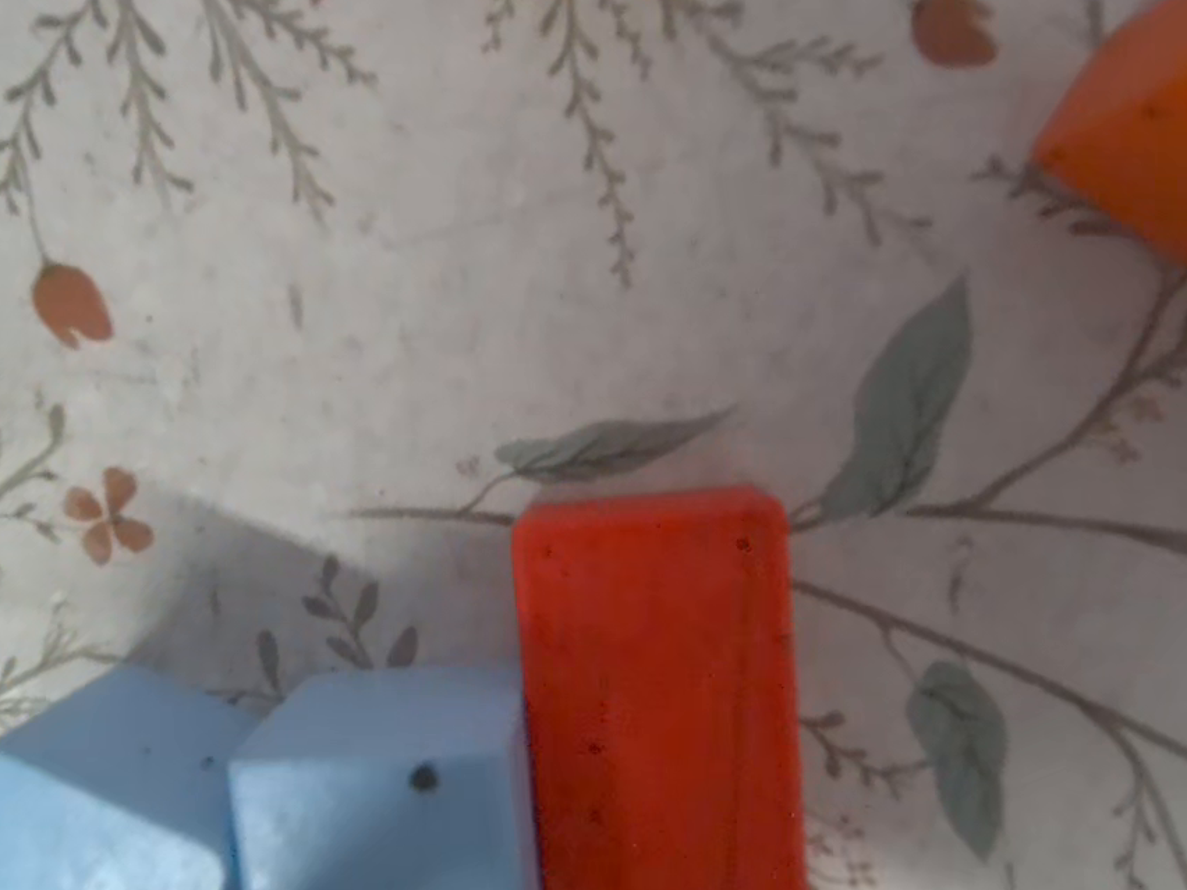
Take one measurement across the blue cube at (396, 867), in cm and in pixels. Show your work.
Real size ~ 3.1 cm
Endpoints: (239, 881), (538, 855)
Size in pixels = sqrt((538 - 239)**2 + (881 - 855)**2) = 300 px
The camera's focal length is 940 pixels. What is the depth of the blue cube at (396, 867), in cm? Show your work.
Distance = focal length * real size / size in pixels = 940 * 3.1 / 300 = 9.7 cm
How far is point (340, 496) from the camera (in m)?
0.121
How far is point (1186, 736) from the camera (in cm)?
11.0
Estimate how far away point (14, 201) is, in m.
0.123
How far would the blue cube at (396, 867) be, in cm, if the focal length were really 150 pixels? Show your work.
Distance = focal length * real size / size in pixels = 150 * 3.1 / 300 = 1.6 cm
